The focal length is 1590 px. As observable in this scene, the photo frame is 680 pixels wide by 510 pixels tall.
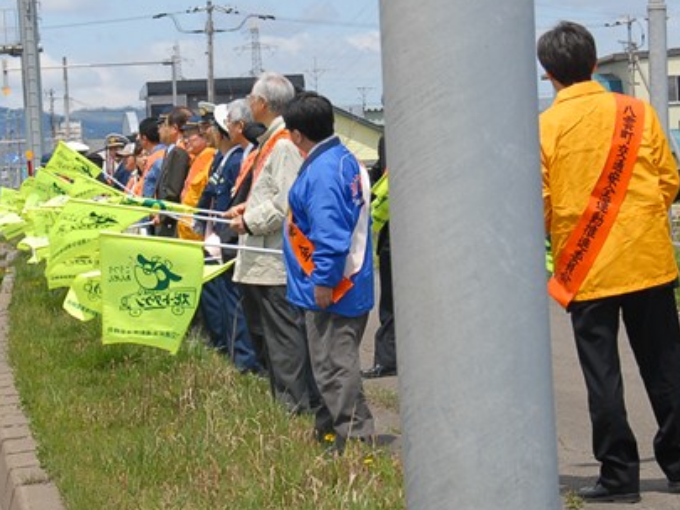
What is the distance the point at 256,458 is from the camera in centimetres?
678

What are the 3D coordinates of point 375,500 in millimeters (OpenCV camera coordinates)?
(125, 887, 5802)

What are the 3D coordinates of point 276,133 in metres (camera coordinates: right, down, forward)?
(-0.35, -0.66, 8.67)

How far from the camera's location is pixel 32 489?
7442 millimetres

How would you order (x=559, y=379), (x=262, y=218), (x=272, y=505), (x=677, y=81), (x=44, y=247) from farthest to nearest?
1. (x=677, y=81)
2. (x=44, y=247)
3. (x=559, y=379)
4. (x=262, y=218)
5. (x=272, y=505)

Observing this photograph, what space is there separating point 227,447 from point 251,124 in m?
3.06

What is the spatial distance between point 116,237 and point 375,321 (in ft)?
21.8

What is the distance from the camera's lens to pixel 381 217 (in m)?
10.9

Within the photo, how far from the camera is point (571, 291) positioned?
6694 mm

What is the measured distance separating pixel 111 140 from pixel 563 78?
504 inches

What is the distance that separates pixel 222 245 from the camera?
840cm

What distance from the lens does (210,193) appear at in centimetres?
1125

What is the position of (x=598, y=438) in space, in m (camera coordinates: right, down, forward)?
(1.07, 0.76, 6.74)

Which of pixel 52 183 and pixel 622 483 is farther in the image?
pixel 52 183

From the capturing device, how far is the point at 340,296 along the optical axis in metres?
7.30

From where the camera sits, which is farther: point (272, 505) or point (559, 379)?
point (559, 379)

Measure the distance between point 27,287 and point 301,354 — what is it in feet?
35.0

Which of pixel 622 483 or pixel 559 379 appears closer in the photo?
pixel 622 483

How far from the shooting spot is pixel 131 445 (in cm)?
751

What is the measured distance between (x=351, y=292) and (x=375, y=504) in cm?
175

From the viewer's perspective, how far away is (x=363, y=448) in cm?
707

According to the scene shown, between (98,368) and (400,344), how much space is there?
7.47 metres

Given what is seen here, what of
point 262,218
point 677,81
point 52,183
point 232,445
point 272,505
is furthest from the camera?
point 677,81
